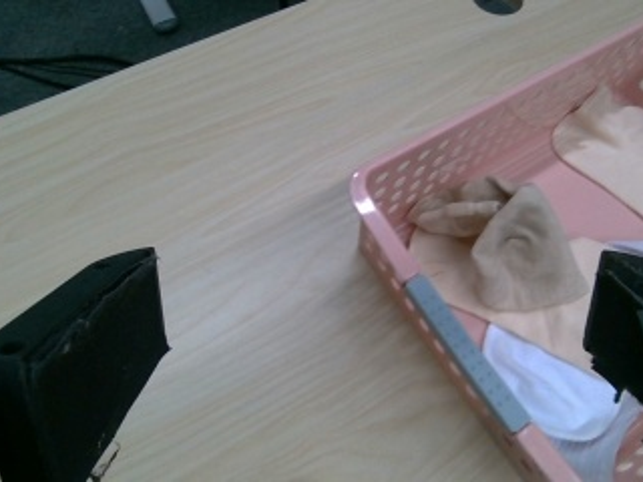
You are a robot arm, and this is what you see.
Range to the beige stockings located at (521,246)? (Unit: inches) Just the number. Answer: 10.3
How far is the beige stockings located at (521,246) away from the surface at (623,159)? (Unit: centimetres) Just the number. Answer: 15.0
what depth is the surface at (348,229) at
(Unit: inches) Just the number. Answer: 12.4
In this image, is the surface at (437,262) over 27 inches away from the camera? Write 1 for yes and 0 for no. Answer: 0
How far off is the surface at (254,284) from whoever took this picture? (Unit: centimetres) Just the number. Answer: 29.7
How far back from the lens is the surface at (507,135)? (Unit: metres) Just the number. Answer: 0.303
